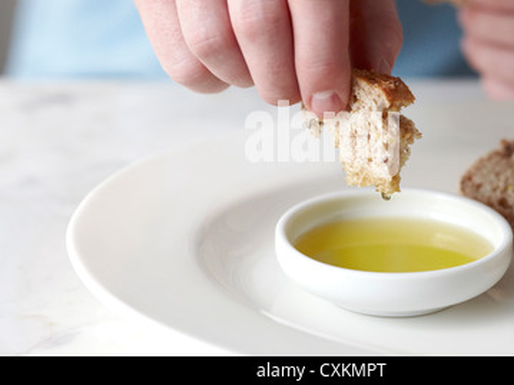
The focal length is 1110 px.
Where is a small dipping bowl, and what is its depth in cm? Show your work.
Position in the image: (393, 284)
Edge pixels: (275, 249), (510, 255)
Span in pixels = √((510 − 275)² + (255 − 249)²) = 235 px
Real span ≈ 7.2 cm
Distance = focal length × real span ÷ span in pixels = 1110 × 7.2 ÷ 235 = 34.0 cm
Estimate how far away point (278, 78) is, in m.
0.339
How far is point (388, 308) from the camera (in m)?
0.336
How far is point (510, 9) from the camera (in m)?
0.578
